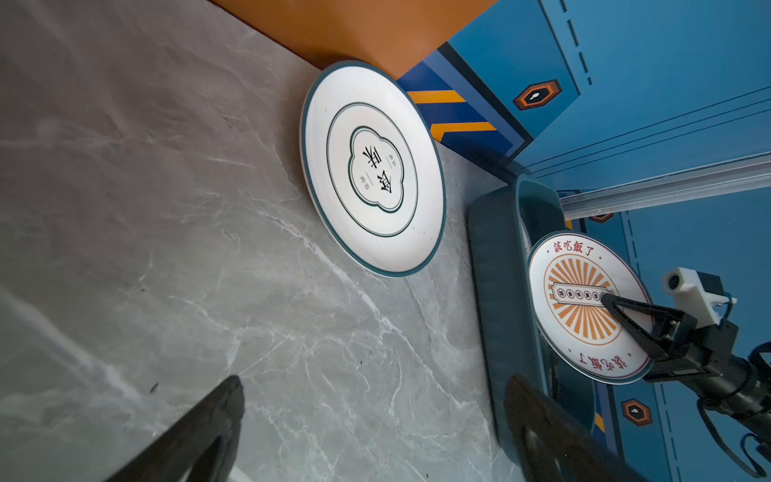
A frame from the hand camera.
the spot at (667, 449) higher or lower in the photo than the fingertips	lower
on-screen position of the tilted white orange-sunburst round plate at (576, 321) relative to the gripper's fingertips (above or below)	above
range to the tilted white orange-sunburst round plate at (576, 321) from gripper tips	36.2 centimeters
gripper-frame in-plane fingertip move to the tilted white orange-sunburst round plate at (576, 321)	25.6 centimeters right, then 15.9 centimeters down
